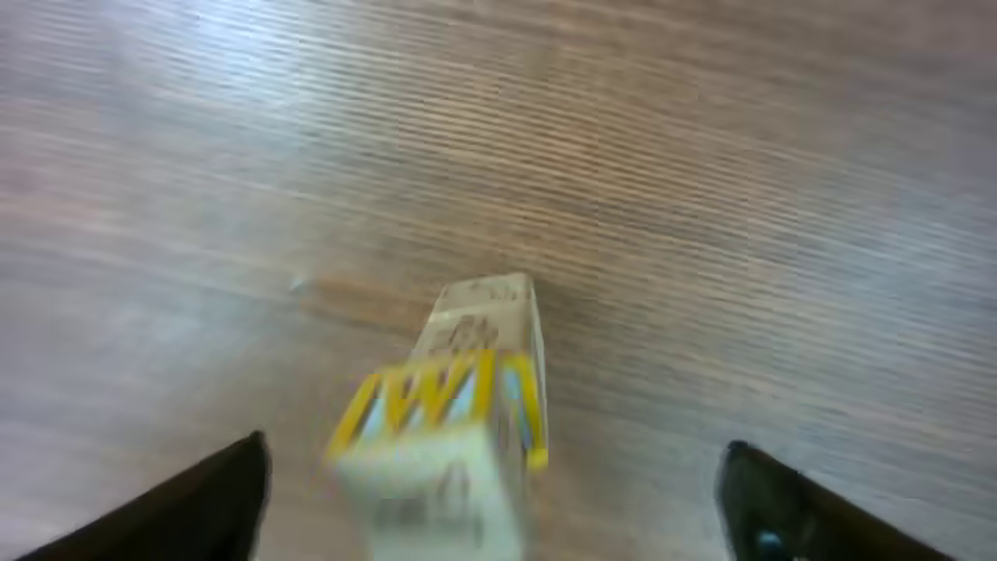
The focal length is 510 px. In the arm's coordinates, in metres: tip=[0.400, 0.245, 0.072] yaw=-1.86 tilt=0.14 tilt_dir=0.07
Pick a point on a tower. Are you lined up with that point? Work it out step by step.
Tower: at (454, 402)
Spot straight below the gripper: (492, 464)
Offset right in the image ≈ -0.008 m
Offset up in the image ≈ 0.011 m
Image right, in the arm's axes = (cos(yaw), sin(yaw)) = (cos(-1.86), sin(-1.86)) = (-0.285, -0.958)
Image up, in the arm's axes = (-sin(yaw), cos(yaw)) = (0.958, -0.285)
Move = offset right × image right + offset up × image up = -0.008 × (-0.285, -0.958) + 0.011 × (0.958, -0.285) = (0.013, 0.005) m
Goal = tip + move = (0.400, 0.245) + (0.013, 0.005) = (0.413, 0.250) m
Length of the move = √(0.013² + 0.005²) = 0.014 m
Lined up (within 0.02 m)? 0.014 < 0.02, so yes
